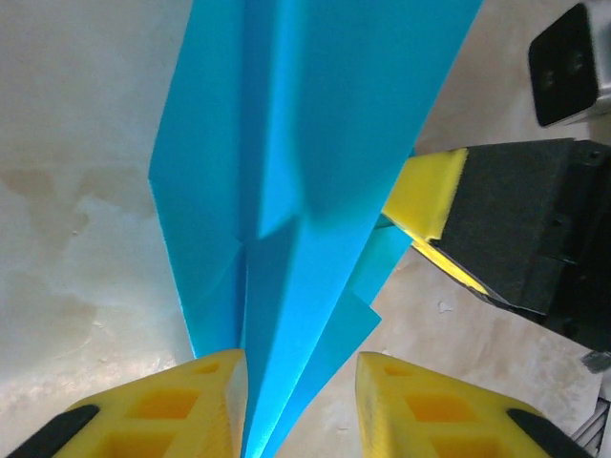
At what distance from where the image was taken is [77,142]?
0.098 meters

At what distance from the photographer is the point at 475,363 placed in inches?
10.40

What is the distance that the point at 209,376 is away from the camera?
7.5cm

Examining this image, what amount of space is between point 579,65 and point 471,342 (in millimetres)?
176

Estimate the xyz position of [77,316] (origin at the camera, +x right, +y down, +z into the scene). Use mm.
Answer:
(-62, 24, 105)

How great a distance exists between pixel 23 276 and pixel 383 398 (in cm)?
9.2

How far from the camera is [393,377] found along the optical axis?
7.5 cm

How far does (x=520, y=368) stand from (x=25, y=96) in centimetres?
37.5

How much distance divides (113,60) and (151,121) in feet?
0.058

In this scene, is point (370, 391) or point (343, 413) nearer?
point (370, 391)

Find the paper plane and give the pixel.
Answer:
(296, 172)

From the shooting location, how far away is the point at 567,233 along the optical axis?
5.18 inches

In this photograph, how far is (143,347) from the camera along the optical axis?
0.387 ft

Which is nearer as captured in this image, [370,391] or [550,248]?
[370,391]

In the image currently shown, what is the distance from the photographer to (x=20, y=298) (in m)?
0.096

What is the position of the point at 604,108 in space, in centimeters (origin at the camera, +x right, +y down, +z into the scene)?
(12.0, -4.9, 14.6)

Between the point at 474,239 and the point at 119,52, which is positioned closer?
the point at 119,52

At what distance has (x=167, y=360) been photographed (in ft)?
0.406
